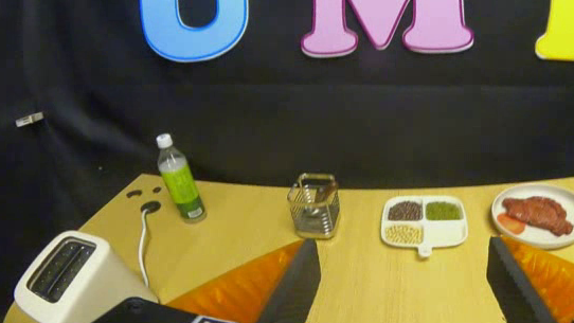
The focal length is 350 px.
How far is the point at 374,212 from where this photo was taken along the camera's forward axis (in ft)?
2.307

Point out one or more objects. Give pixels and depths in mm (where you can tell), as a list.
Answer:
- wire holder (314, 205)
- green bottle (181, 179): 705 mm
- three-part dish (423, 220): 615 mm
- white toaster (69, 285)
- wooden table (375, 305): 481 mm

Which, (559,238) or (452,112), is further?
(452,112)

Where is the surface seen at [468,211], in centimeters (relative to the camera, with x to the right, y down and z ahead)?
(35.5, 12.7, 62.9)

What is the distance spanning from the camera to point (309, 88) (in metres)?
0.755

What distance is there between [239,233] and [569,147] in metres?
0.837

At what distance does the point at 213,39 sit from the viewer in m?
0.751

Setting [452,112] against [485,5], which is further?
[452,112]

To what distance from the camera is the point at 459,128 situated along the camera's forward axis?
28.32 inches

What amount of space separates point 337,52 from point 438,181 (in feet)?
1.437

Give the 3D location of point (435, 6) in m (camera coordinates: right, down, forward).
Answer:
(0.286, -0.359, 0.588)

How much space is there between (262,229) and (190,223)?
17.4 cm

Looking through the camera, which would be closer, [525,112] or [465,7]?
[465,7]

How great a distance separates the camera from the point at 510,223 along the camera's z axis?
0.536 meters

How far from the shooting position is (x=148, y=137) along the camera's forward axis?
0.948 metres

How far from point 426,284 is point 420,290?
1.7cm

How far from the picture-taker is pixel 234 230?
0.719 metres

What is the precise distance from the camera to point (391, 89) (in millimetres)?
711
